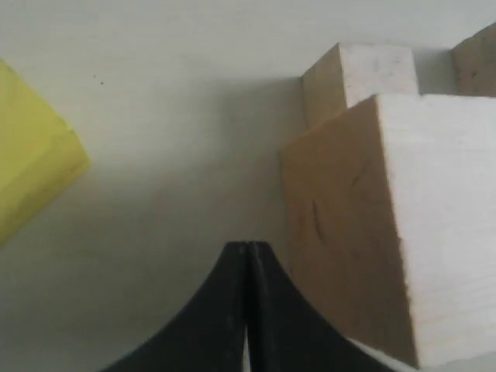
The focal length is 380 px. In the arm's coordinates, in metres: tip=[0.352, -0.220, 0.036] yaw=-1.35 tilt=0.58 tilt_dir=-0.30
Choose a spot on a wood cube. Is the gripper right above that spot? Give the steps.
Wood cube: pixel (390, 184)
Spot straight below the gripper: (211, 254)
Offset right in the picture ≈ 0.037 m
Offset up in the picture ≈ 0.027 m
Picture right, in the arm's axes = (cos(yaw), sin(yaw)) = (cos(-1.35), sin(-1.35)) = (0.219, -0.976)
Picture up, in the arm's axes = (-sin(yaw), cos(yaw)) = (0.976, 0.219)
Move = offset right · picture right + offset up · picture up = 0.037 · (0.219, -0.976) + 0.027 · (0.976, 0.219) = (0.034, -0.030) m
Target = tip + move = (0.352, -0.220) + (0.034, -0.030) = (0.386, -0.250) m
Distance to move = √(0.034² + (-0.030)²) = 0.045 m
Lined up (within 0.02 m)? 0.045 ≥ 0.02, so no
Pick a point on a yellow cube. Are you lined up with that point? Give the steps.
Yellow cube: pixel (43, 156)
Spot straight below the gripper: (211, 254)
Offset right in the picture ≈ -0.061 m
Offset up in the picture ≈ 0.033 m
Picture right, in the arm's axes = (cos(yaw), sin(yaw)) = (cos(-1.35), sin(-1.35)) = (0.219, -0.976)
Picture up, in the arm's axes = (-sin(yaw), cos(yaw)) = (0.976, 0.219)
Move = offset right · picture right + offset up · picture up = -0.061 · (0.219, -0.976) + 0.033 · (0.976, 0.219) = (0.019, 0.067) m
Target = tip + move = (0.352, -0.220) + (0.019, 0.067) = (0.371, -0.153) m
Distance to move = √(0.019² + 0.067²) = 0.070 m
Lined up (within 0.02 m)? 0.070 ≥ 0.02, so no
